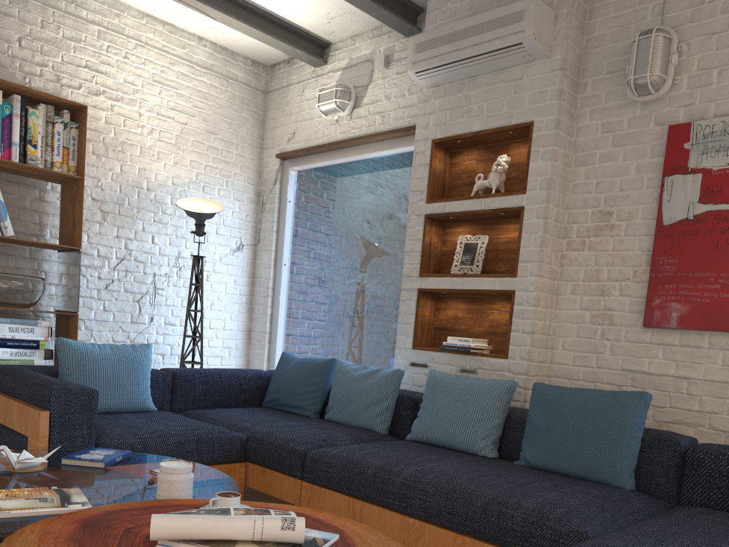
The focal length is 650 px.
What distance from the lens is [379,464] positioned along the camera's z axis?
2723mm

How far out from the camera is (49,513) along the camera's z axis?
165cm

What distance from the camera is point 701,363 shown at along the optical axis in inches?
118

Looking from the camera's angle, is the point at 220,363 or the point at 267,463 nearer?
the point at 267,463

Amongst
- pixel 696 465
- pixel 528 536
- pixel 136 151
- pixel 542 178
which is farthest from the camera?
pixel 136 151

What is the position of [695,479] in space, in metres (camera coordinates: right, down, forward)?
(1.33, 0.81, 2.50)

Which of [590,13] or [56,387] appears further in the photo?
[590,13]

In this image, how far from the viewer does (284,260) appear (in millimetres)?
5356

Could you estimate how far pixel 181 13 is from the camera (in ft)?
16.1

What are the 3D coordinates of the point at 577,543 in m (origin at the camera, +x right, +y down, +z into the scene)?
(0.70, 0.87, 2.00)

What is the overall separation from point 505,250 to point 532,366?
2.42 feet

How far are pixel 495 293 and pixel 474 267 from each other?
0.78 feet

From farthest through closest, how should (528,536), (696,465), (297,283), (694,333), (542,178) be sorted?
(297,283) > (542,178) > (694,333) > (696,465) > (528,536)

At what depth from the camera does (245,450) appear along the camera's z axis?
327cm

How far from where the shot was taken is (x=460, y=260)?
12.8 ft

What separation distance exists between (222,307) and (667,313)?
339cm

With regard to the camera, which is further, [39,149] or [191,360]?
[191,360]

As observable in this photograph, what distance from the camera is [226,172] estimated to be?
537 centimetres

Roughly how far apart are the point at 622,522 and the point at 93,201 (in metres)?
3.91

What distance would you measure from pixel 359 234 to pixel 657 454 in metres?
2.75

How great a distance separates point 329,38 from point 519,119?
1956 millimetres

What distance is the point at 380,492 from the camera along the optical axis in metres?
2.60

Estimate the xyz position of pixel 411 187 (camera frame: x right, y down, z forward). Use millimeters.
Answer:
(289, -513, 4170)
